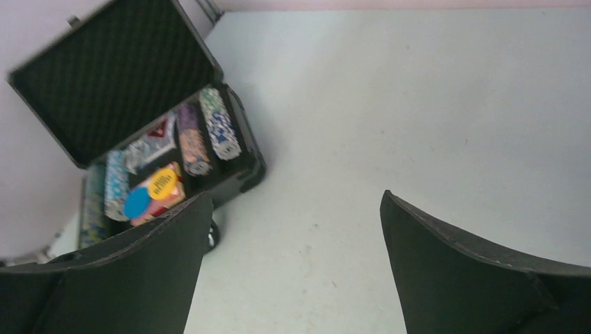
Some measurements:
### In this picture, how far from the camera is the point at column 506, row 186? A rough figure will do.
About 33 cm

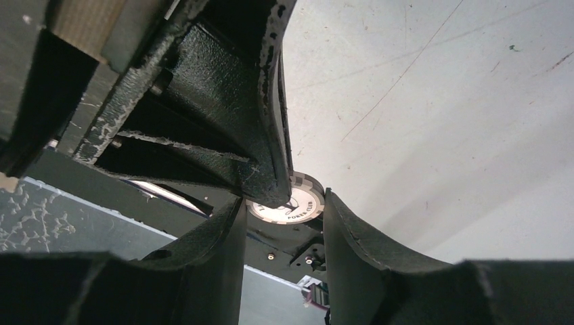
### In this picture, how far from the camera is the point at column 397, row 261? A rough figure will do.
About 7 cm

